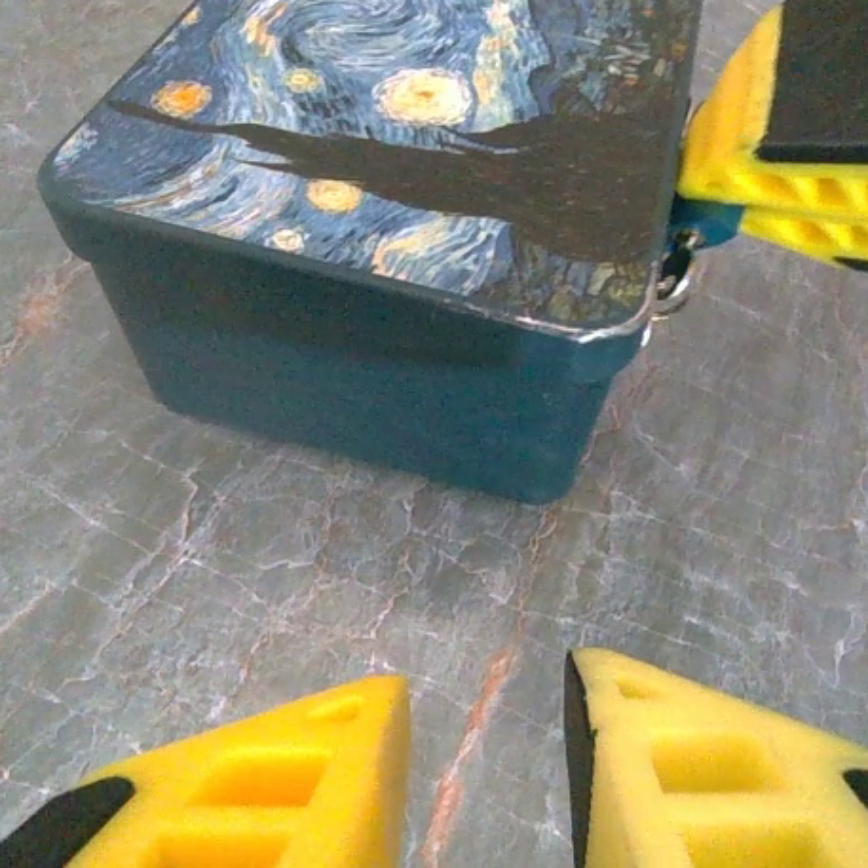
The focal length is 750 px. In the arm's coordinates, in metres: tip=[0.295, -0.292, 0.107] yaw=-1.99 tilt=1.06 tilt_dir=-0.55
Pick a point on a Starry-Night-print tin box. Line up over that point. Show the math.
Starry-Night-print tin box: at (373, 365)
Where the gripper would land: (399, 791)
Error right in the image ≈ -0.016 m
Error up in the image ≈ 0.078 m
Image right, in the arm's axes = (cos(yaw), sin(yaw)) = (cos(-1.99), sin(-1.99)) = (-0.407, -0.913)
Image up, in the arm's axes = (-sin(yaw), cos(yaw)) = (0.913, -0.407)
Move = error right * image right + error up * image up = -0.016 * (-0.407, -0.913) + 0.078 * (0.913, -0.407) = (0.078, -0.017) m
New position = tip + move = (0.295, -0.292) + (0.078, -0.017) = (0.373, -0.309) m
Distance to move = sqrt(0.078^2 + (-0.017)^2) = 0.080 m
Lined up before moving (within 0.02 m)? 0.080 >= 0.02, so no
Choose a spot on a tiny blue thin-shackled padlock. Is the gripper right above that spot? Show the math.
Tiny blue thin-shackled padlock: at (707, 221)
Where the gripper would land: (399, 791)
Error right in the image ≈ 0.056 m
Error up in the image ≈ 0.110 m
Image right, in the arm's axes = (cos(yaw), sin(yaw)) = (cos(-1.99), sin(-1.99)) = (-0.407, -0.913)
Image up, in the arm's axes = (-sin(yaw), cos(yaw)) = (0.913, -0.407)
Move = error right * image right + error up * image up = 0.056 * (-0.407, -0.913) + 0.110 * (0.913, -0.407) = (0.078, -0.096) m
New position = tip + move = (0.295, -0.292) + (0.078, -0.096) = (0.373, -0.388) m
Distance to move = sqrt(0.078^2 + (-0.096)^2) = 0.124 m
Lined up (within 0.02 m)? 0.124 >= 0.02, so no
